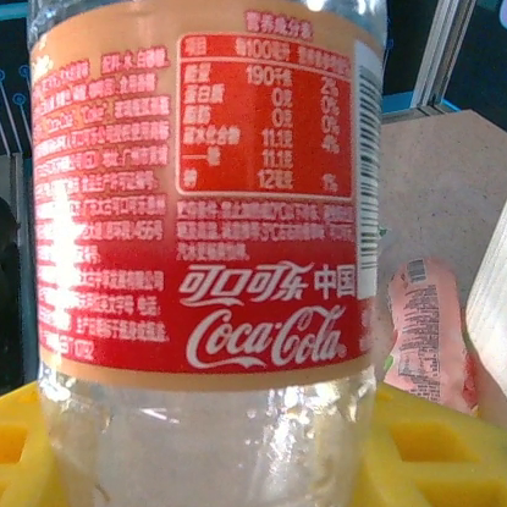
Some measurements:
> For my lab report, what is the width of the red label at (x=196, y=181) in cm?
4 cm
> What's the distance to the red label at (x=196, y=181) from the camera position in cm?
5 cm
